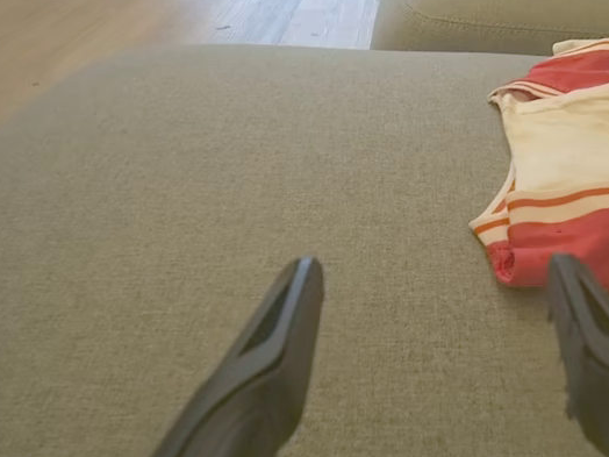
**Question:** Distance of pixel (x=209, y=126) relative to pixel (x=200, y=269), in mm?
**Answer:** 124 millimeters

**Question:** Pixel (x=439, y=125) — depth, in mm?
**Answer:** 321 millimeters

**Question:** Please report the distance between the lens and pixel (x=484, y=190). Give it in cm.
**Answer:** 26.8 centimeters

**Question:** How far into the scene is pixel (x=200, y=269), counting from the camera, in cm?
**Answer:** 24.9 centimeters

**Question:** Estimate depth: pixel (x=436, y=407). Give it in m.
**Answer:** 0.187 meters

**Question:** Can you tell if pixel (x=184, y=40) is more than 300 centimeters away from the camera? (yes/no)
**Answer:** no

